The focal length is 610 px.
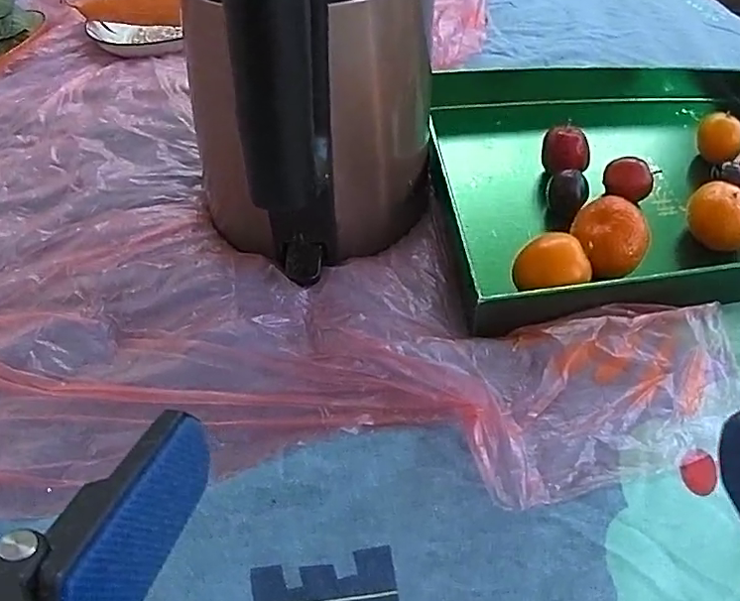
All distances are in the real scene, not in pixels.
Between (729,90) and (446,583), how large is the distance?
1.534 ft

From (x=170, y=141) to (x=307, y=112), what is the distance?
9.24 inches

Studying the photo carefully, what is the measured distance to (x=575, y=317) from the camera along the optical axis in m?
0.298

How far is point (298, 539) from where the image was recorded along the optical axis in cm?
24.2

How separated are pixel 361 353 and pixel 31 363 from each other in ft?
0.596

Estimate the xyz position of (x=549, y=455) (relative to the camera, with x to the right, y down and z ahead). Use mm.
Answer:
(75, 69, 251)

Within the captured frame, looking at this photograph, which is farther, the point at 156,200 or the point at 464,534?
the point at 156,200

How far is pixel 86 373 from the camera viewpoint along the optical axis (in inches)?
11.47

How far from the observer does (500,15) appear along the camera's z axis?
56.3 centimetres

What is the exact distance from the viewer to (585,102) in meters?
0.447

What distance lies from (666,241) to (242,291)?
0.253 metres

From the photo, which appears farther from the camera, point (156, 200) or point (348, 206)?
point (156, 200)

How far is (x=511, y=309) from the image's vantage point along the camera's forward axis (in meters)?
0.292

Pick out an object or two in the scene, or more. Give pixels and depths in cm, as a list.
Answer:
- kettle [308, 18]: 19.6 cm
- green tray [680, 291]: 29.6 cm

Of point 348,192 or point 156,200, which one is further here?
point 156,200

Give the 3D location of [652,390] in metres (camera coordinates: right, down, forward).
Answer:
(0.132, 0.045, 0.266)

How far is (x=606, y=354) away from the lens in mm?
278

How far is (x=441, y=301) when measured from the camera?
321 millimetres
